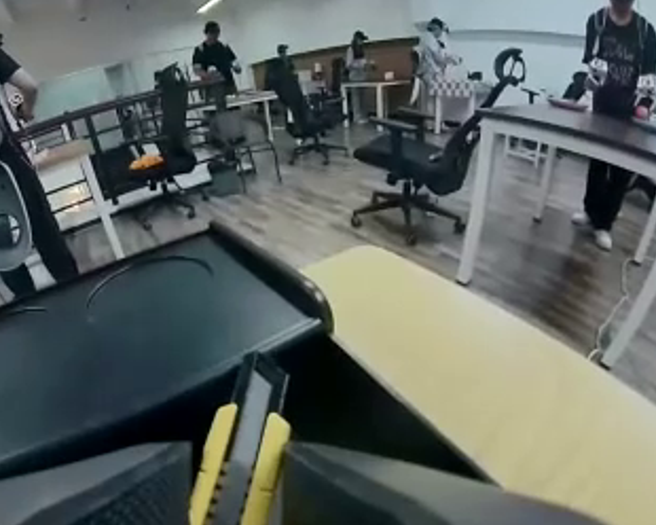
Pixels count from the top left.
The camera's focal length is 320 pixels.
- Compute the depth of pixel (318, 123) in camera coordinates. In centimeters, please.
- The distance from the camera to pixel (318, 123) is 308 cm.
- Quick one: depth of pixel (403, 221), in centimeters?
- The distance from the camera to pixel (403, 221) is 210 cm.
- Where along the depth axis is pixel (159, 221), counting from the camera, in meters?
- In this image, the depth of pixel (159, 221) is roughly 2.25 m.
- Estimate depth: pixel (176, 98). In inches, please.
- The distance from the camera to pixel (176, 98) is 79 in.
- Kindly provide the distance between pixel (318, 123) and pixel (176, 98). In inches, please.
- Between pixel (318, 123) and pixel (176, 98), the distance is 57 in.
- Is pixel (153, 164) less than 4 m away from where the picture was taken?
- yes
